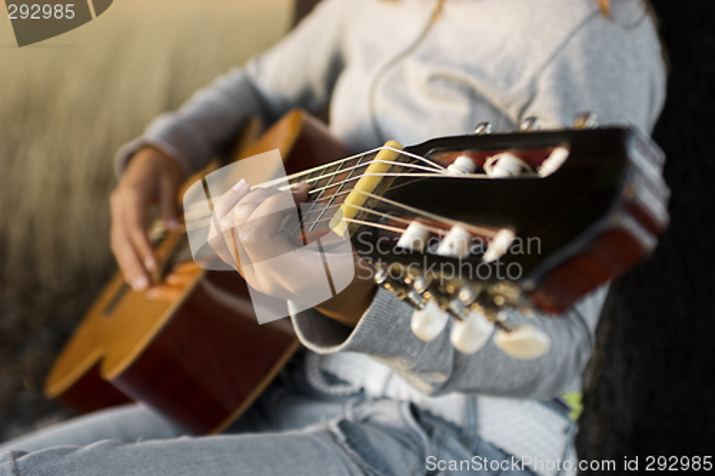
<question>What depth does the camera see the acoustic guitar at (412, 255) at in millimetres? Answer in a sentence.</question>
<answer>The camera depth at the acoustic guitar at (412, 255) is 581 mm.</answer>
